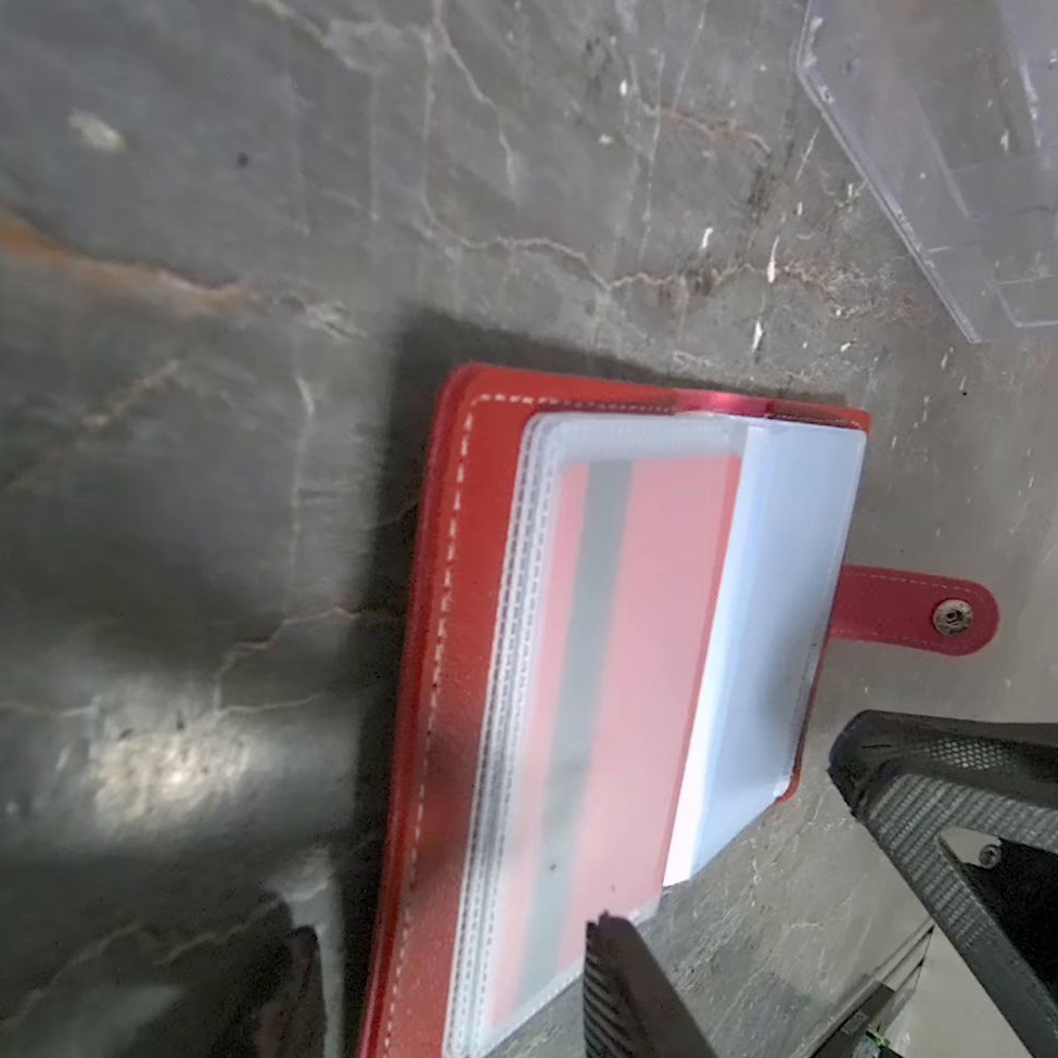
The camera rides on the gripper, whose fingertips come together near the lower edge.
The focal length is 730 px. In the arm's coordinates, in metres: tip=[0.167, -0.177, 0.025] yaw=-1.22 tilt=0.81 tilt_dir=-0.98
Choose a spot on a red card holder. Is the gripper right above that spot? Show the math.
Red card holder: at (886, 608)
Where the gripper would land: (409, 942)
Offset right in the image ≈ 0.171 m
Offset up in the image ≈ 0.005 m
Image right, in the arm's axes = (cos(yaw), sin(yaw)) = (cos(-1.22), sin(-1.22)) = (0.344, -0.939)
Image up, in the arm's axes = (-sin(yaw), cos(yaw)) = (0.939, 0.344)
Move = offset right × image right + offset up × image up = 0.171 × (0.344, -0.939) + 0.005 × (0.939, 0.344) = (0.064, -0.159) m
Goal = tip + move = (0.167, -0.177) + (0.064, -0.159) = (0.231, -0.336) m
Length of the move = √(0.064² + (-0.159)²) = 0.171 m
Lined up (within 0.02 m)? 0.171 ≥ 0.02, so no
